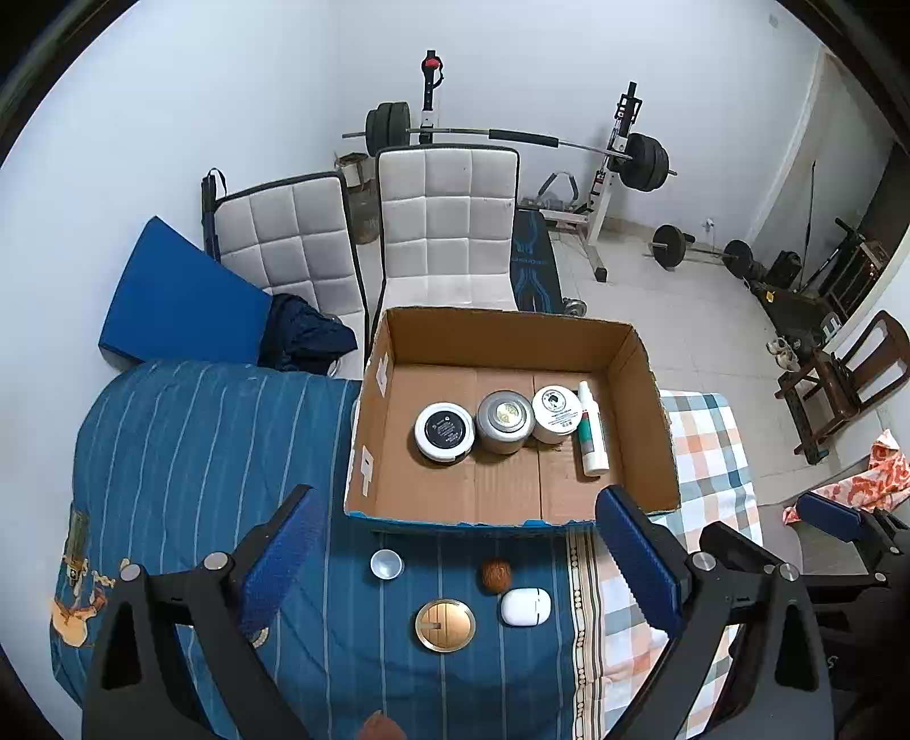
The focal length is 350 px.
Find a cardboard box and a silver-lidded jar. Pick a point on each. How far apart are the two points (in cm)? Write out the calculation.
Cardboard box: pixel (427, 356), depth: about 47.1 cm
Silver-lidded jar: pixel (504, 417), depth: about 39.5 cm
Difference in the image plane: about 12.0 cm
Depth difference = 47.1 - 39.5 = 7.6 cm
Total distance = sqrt(difference in the image plane^2 + depth difference^2) = sqrt(12.0^2 + 7.6^2) = 14.2 cm
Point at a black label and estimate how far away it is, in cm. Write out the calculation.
Position in the image: (443, 427)
Opposite edges: (425, 430), (465, 430)
Size in the image = 465 - 425 = 40 px
Real size: about 4.7 cm
Distance from the camera = focal length * real size / size in the image = 350 * 4.7 / 40 = 41.1 cm
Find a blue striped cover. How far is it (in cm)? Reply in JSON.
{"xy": [187, 453], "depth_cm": 37.4}
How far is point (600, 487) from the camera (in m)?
0.398
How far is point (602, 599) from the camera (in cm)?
32.6
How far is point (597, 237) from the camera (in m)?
1.766
